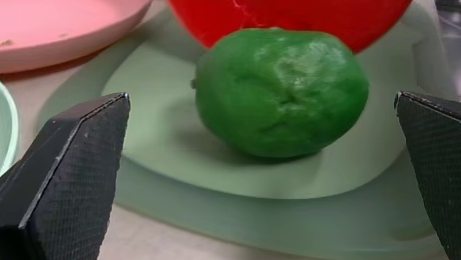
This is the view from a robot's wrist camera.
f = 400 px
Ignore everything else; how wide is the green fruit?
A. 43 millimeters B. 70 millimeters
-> B
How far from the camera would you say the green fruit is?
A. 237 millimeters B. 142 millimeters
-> B
